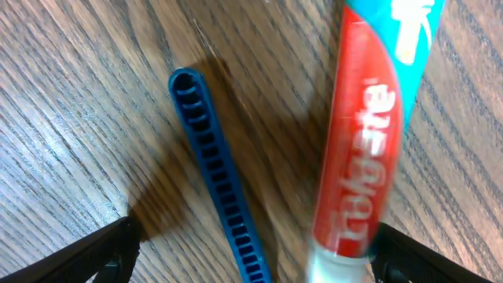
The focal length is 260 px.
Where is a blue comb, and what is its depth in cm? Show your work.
Pixel: (216, 185)
Endpoints: (205, 182), (236, 171)
Size in the image = sqrt((236 - 205)^2 + (182 - 171)^2) = 33 px
True size: about 1.1 cm
Distance = focal length * true size / size in the image = 260 * 1.1 / 33 = 8.7 cm
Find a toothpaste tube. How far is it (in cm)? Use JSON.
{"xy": [365, 149], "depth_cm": 7.7}
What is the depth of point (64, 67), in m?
0.078
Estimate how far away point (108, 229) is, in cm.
8.0
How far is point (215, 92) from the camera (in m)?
0.084
